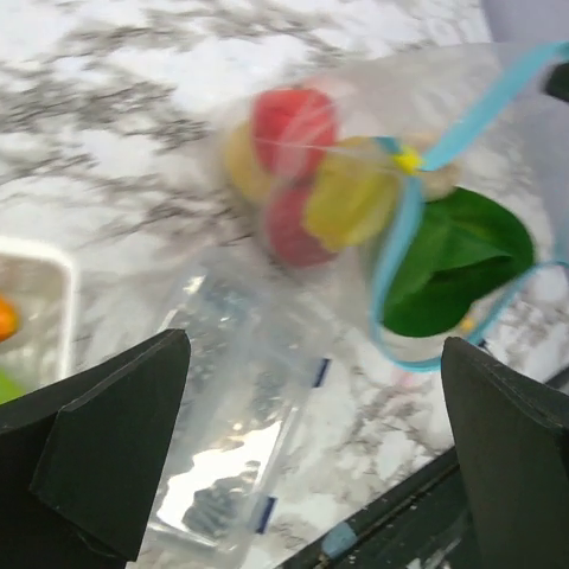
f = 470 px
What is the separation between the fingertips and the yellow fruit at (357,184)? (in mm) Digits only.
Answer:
170
